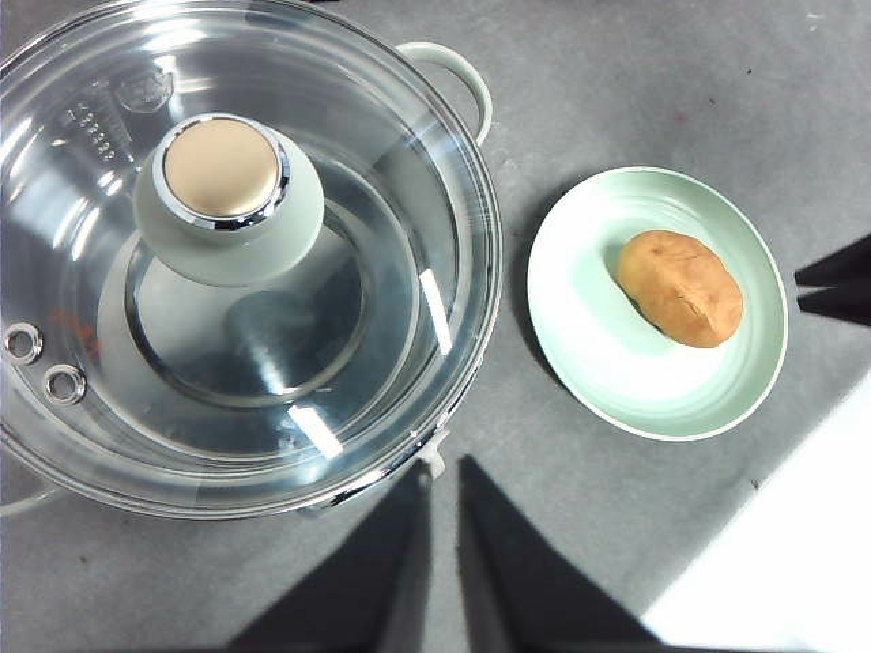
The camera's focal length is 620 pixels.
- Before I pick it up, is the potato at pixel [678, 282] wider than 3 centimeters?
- Yes
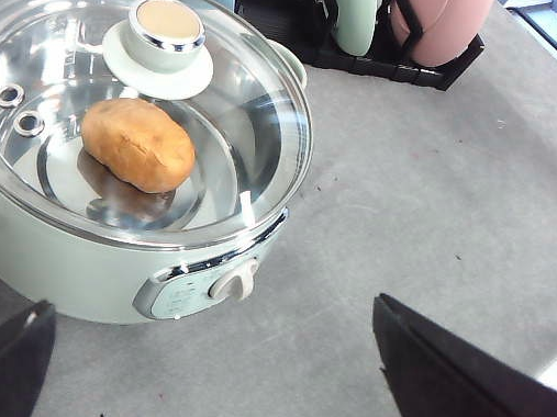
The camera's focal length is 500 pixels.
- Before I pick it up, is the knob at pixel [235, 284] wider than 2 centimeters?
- Yes
